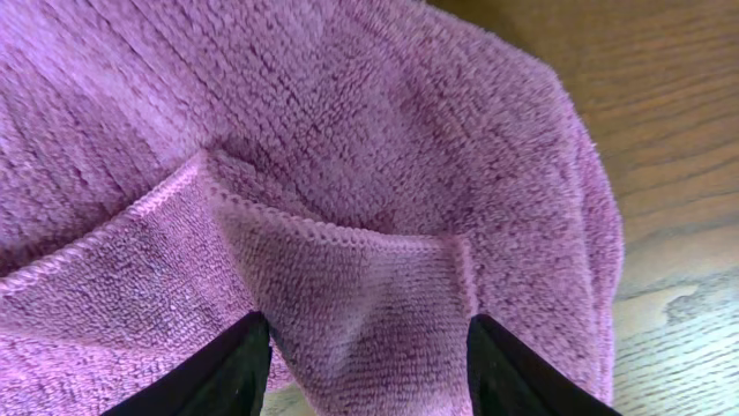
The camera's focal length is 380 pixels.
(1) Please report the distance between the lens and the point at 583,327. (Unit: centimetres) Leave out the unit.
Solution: 12.7
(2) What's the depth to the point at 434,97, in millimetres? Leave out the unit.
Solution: 122
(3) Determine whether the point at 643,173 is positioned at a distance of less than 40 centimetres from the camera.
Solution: yes
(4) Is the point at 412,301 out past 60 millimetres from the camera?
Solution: yes
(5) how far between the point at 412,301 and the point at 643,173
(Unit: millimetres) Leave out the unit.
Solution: 157
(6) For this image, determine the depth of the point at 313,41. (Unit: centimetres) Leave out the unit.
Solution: 11.5
